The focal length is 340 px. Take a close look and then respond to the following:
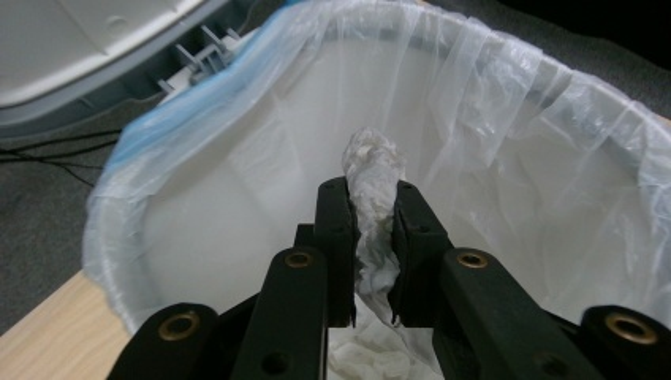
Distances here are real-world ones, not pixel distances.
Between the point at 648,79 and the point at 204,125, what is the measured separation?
60.49 inches

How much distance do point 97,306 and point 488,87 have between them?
41.8 centimetres

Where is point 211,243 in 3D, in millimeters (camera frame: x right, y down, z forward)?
(-72, 30, 198)

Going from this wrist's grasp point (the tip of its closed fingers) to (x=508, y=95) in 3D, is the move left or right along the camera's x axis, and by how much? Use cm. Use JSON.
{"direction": "right", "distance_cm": 7.1}

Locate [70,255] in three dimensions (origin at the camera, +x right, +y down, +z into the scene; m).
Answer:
(-0.846, 0.208, 1.086)

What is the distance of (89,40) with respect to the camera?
0.404 ft

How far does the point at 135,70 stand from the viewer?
141 millimetres

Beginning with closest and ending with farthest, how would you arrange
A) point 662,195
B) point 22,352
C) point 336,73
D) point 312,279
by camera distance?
point 312,279, point 662,195, point 336,73, point 22,352

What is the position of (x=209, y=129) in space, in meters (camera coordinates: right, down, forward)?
(-0.056, -0.027, 0.152)

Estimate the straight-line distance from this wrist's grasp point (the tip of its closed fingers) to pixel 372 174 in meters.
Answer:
0.015

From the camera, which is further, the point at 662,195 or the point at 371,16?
the point at 371,16

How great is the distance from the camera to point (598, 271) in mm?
158

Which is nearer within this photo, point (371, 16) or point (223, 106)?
point (223, 106)

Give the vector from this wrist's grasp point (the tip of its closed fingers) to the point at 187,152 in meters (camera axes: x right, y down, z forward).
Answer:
(-0.073, -0.024, 0.033)

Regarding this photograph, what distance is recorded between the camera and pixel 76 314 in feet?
1.178

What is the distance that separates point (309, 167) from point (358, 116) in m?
0.052

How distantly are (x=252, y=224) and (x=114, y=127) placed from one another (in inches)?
53.63

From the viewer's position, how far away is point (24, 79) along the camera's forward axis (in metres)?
0.114

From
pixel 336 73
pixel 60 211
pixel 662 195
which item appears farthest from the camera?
pixel 60 211

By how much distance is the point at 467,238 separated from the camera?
0.259 metres

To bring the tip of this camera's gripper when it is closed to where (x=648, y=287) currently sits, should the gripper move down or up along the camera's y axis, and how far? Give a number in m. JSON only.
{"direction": "down", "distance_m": 0.026}

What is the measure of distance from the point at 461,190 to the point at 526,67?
3.75 inches

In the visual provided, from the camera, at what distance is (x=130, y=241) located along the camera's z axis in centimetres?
13.3

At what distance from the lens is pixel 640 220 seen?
0.133 m

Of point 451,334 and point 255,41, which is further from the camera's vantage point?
point 255,41

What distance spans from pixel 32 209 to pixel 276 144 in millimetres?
1388

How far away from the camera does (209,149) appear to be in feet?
0.571
